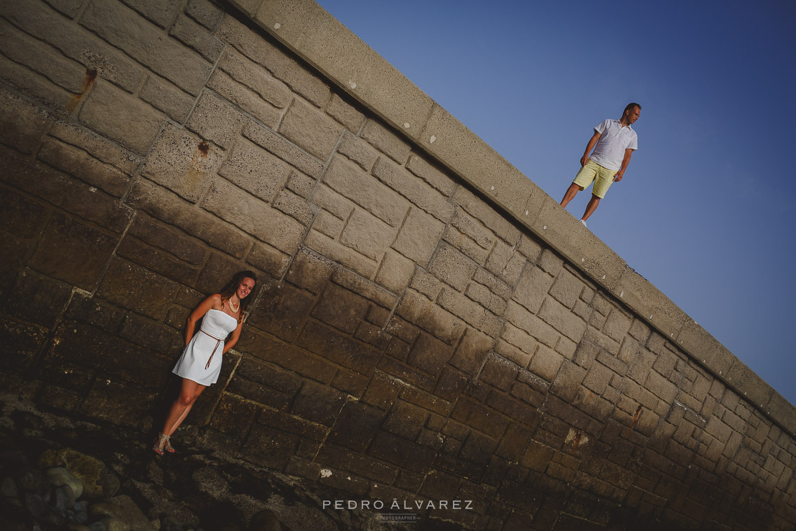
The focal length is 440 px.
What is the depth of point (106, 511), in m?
2.570
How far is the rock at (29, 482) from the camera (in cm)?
237.6
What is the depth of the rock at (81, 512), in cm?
251.1
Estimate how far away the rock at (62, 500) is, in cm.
246.3
